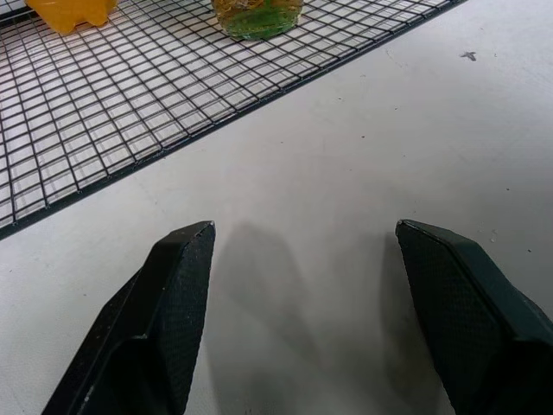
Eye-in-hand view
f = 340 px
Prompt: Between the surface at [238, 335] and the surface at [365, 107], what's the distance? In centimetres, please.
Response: about 11.0 centimetres

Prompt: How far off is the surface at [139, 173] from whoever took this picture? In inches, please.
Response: about 5.7 inches

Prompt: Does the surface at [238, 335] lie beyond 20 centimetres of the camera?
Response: no

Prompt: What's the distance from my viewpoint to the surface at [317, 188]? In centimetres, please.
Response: about 12.6 centimetres

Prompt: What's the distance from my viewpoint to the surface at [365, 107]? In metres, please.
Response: about 0.152 metres

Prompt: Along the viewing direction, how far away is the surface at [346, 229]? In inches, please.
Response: about 4.4 inches

